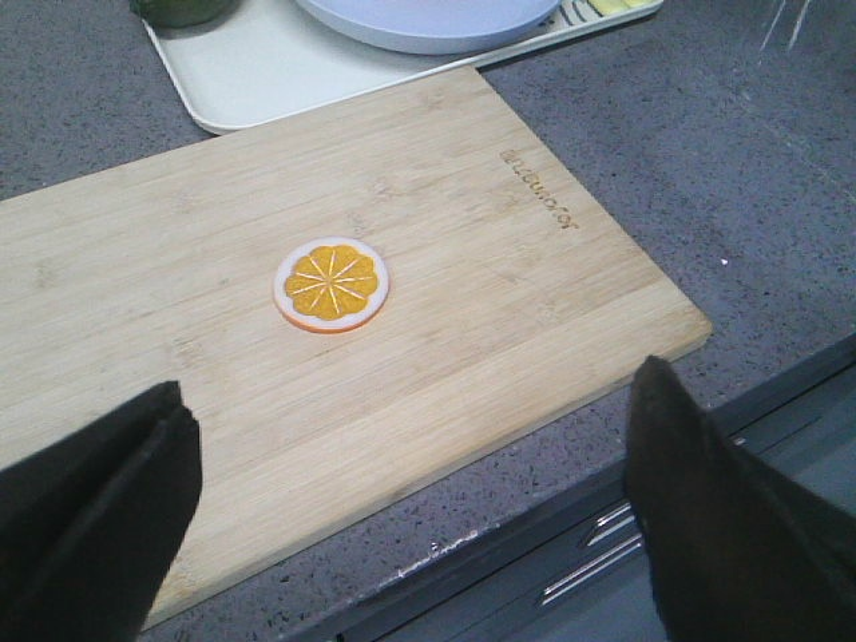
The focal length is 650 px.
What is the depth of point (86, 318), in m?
0.313
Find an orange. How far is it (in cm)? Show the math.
Location: (331, 284)
Edge pixels: (274, 284), (388, 284)
Size in the image = 388 - 274 = 114 px
Real size ≈ 5.6 cm
Distance from the camera = focal length · real size / size in the image = 650 · 5.6 / 114 = 31.9 cm
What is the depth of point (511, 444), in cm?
29.4
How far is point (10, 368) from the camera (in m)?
0.296
